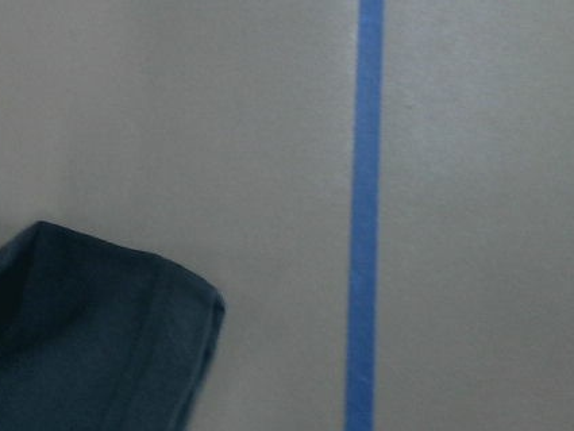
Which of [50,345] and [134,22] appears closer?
[50,345]

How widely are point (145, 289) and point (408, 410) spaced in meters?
0.101

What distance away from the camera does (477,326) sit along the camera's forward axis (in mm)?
221

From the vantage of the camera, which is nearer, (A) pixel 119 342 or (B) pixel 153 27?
(A) pixel 119 342

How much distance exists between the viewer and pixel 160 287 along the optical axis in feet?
0.756

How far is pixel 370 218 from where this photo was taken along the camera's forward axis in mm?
234

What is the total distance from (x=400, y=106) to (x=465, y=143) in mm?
28

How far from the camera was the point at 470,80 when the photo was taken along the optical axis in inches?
9.59

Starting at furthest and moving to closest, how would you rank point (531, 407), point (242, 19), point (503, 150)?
point (242, 19) > point (503, 150) > point (531, 407)

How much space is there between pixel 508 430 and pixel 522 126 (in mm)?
107

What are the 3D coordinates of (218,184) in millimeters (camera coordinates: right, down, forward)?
(-27, -12, 240)

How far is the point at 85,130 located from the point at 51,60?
38 millimetres

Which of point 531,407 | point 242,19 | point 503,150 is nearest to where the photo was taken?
point 531,407

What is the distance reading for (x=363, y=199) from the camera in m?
0.235

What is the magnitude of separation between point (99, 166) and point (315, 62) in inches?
3.80

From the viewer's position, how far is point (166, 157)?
0.244 metres

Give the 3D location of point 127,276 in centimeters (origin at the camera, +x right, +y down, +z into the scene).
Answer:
(-6.0, 2.3, 23.3)

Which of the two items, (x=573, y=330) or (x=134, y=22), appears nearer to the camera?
(x=573, y=330)

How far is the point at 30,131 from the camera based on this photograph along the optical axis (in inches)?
9.88

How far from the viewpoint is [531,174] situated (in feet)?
0.765

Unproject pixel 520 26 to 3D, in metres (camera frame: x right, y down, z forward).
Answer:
(0.091, -0.074, 0.248)

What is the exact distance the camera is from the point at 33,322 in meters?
0.230

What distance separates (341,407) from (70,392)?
95 millimetres
